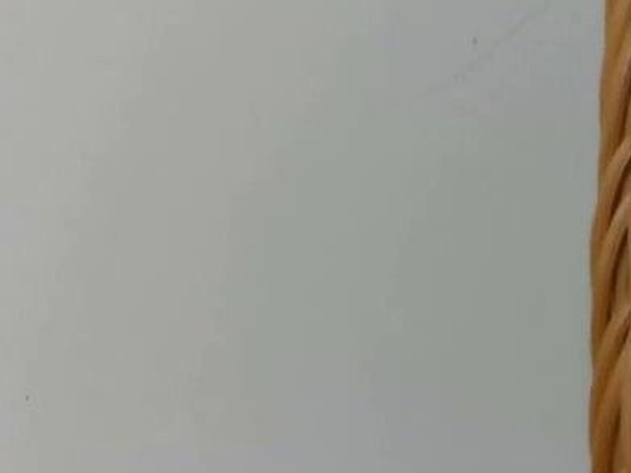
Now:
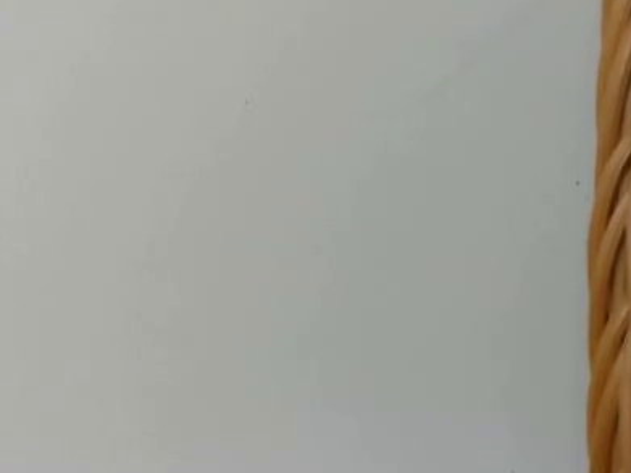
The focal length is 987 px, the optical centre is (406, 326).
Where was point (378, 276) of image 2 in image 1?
[254, 143]
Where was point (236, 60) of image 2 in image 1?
out of view
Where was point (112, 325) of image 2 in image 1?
out of view
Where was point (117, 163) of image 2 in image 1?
out of view
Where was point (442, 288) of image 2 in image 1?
[329, 154]
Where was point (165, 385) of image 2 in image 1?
[17, 265]
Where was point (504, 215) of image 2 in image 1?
[394, 73]
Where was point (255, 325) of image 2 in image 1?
[117, 198]
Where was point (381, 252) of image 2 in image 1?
[256, 116]
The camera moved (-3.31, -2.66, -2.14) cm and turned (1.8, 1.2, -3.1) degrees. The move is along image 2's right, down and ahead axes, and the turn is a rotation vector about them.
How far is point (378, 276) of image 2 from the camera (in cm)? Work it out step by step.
In image 1: (254, 143)
Lens distortion: small
Without the rotation = (254, 143) rotated by (-1.8, -1.2, 3.1) degrees = (243, 166)
Shift in x = 243 − 378 = -135 px
Pixels from centre = 243 − 406 = -163 px
Depth = (focal length × move right − pixels from centre × move ahead) / shift = (987 × (-3.31) − (-163) × (-2.14)) / (-135) = (-3266.97 − 348.82) / (-135) = -3615.79 / (-135) = 26.8 cm
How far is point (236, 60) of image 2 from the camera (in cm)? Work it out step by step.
In image 1: out of view, so can't triangulate
Depth by eye ≈ 25.6 cm
